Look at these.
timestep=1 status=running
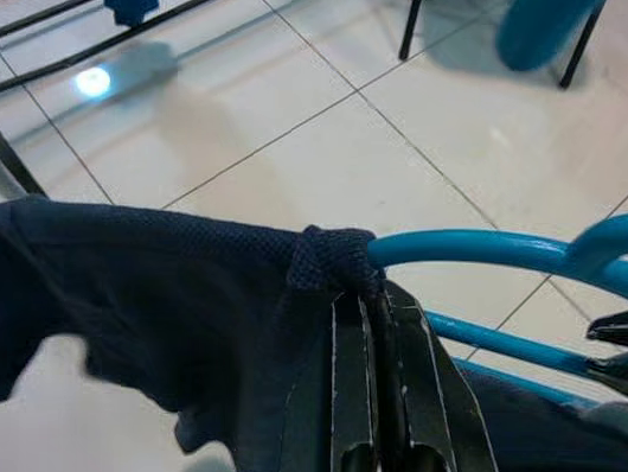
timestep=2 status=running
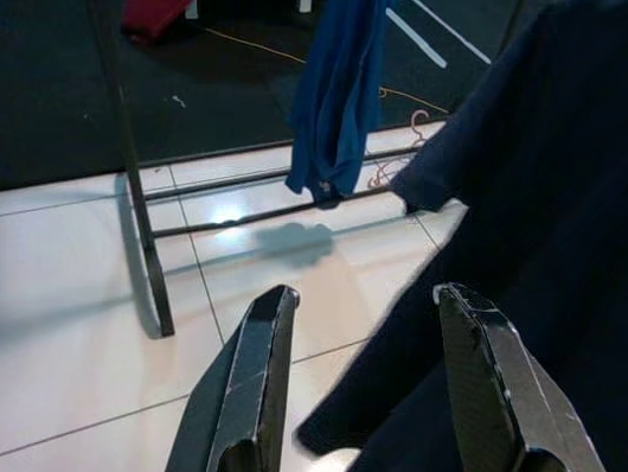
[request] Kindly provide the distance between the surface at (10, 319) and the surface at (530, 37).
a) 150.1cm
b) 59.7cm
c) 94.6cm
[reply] c
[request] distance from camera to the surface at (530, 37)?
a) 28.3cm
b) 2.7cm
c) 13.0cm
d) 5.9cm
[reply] a
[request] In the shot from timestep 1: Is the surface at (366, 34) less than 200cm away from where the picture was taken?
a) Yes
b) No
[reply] a
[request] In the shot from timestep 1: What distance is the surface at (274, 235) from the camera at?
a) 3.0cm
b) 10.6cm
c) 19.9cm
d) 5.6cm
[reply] b
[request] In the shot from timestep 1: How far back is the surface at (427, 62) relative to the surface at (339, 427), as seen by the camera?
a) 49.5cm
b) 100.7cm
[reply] b
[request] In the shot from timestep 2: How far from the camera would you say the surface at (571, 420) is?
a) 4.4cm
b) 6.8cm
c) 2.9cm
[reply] b
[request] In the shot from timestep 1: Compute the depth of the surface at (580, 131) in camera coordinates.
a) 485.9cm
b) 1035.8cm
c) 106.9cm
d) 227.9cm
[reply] c
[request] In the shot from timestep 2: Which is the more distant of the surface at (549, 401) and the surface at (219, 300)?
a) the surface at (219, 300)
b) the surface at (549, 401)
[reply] a
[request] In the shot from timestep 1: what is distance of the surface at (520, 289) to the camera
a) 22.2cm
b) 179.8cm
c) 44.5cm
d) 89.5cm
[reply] d
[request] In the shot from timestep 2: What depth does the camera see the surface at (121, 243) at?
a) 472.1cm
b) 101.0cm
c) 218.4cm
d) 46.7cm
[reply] b
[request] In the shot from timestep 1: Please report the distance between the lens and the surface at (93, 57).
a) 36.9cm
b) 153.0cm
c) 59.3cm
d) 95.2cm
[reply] d
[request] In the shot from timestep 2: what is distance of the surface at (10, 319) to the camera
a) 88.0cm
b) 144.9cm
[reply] a
